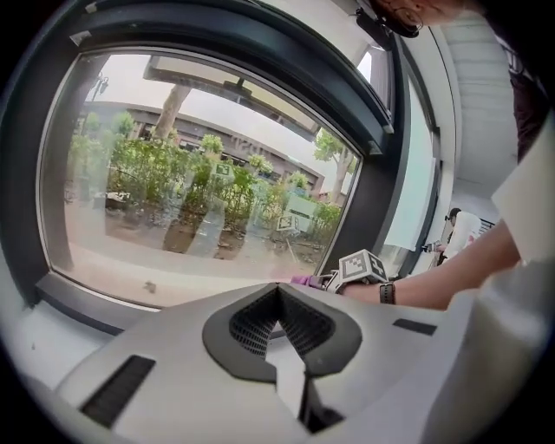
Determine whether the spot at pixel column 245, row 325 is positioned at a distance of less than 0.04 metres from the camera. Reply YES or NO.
NO
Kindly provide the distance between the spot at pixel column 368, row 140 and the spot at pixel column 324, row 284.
Around 0.382 metres
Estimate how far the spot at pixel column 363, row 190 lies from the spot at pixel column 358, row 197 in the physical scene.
Around 0.026 metres
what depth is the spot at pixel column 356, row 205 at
Around 0.357 metres
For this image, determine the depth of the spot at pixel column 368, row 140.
Around 0.259 metres
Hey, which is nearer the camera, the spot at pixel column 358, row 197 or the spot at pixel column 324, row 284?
The spot at pixel column 324, row 284
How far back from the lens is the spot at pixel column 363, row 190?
Around 0.341 metres
